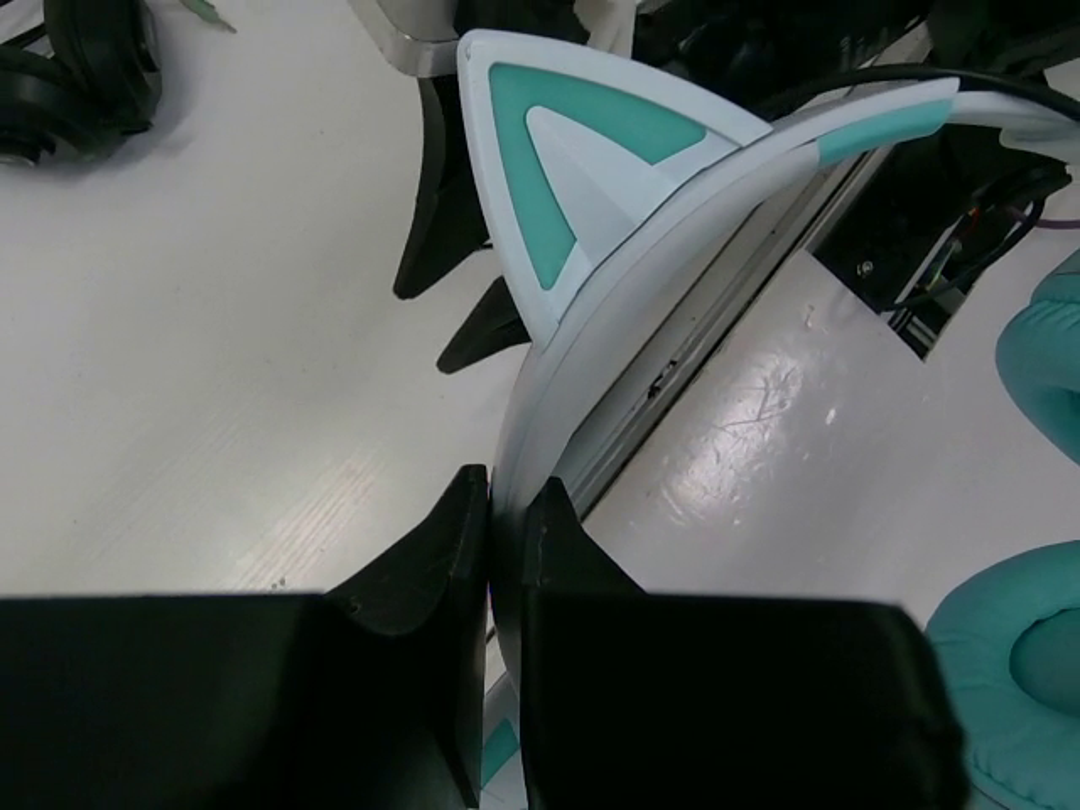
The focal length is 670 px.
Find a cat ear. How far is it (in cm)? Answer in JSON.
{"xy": [583, 135], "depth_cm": 10.6}
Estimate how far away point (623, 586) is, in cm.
8.2
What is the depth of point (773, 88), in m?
0.20
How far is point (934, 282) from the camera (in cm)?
50.7
